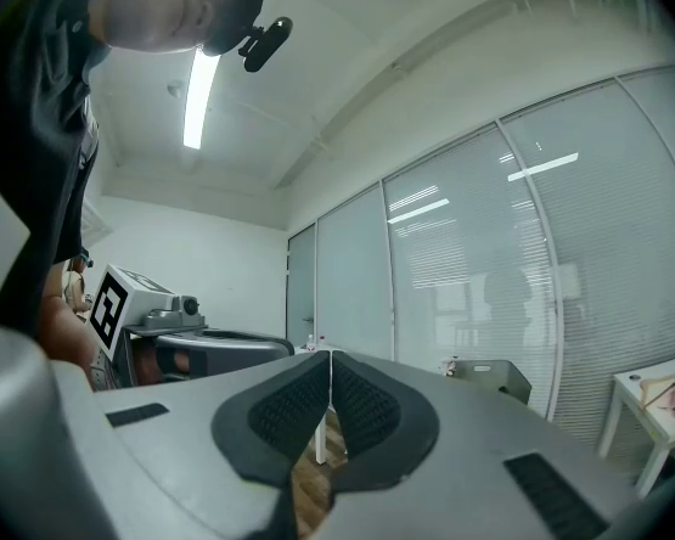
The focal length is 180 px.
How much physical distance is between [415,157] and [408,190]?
0.951ft

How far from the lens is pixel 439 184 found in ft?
3.934

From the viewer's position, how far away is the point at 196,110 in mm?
1042

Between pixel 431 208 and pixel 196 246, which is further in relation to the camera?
pixel 196 246

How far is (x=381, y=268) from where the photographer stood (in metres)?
1.571

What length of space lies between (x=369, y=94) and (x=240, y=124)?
172.4 centimetres

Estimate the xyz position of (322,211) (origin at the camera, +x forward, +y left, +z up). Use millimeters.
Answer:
(2342, 189, 776)

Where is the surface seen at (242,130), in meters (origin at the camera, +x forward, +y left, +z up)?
(1.972, 1.301, 1.922)

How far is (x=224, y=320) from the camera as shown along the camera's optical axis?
7.804 ft

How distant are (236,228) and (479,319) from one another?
3140 mm

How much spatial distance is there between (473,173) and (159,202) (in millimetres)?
3708

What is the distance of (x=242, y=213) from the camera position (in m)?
2.729

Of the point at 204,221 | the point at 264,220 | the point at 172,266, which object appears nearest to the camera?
the point at 172,266

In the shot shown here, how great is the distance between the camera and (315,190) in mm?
2533

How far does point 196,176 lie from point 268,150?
1270mm

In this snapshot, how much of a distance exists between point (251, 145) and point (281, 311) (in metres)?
2.671

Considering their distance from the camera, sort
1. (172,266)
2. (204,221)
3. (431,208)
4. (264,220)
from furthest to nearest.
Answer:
(264,220)
(204,221)
(172,266)
(431,208)

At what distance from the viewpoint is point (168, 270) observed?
199.9 cm

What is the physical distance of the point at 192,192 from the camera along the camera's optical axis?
2.268 m

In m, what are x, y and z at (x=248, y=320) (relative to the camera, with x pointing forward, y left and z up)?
(2.589, 1.339, -0.780)

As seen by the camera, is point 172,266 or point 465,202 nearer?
point 465,202

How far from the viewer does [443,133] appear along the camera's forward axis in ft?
3.738

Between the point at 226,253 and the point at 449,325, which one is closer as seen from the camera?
the point at 449,325
